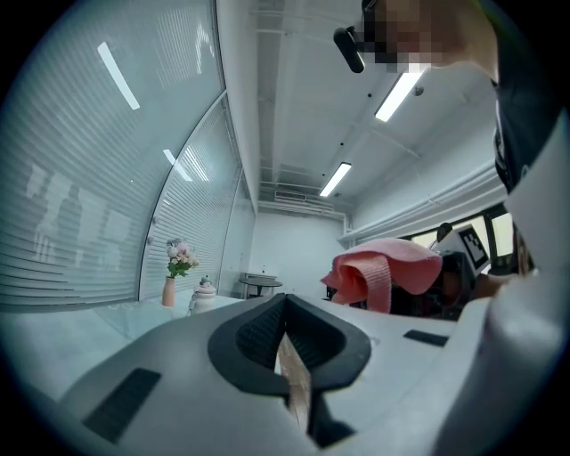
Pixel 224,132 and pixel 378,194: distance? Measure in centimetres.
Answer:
Close to 347.6 cm.
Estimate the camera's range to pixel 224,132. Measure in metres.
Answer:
Roughly 1.076 m.
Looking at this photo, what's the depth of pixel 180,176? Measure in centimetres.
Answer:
63.9 cm or so.
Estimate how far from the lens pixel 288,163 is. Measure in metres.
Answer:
I'd say 3.057 m.
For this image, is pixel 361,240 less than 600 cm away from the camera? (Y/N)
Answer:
Y
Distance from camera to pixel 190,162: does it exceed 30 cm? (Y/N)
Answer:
Y
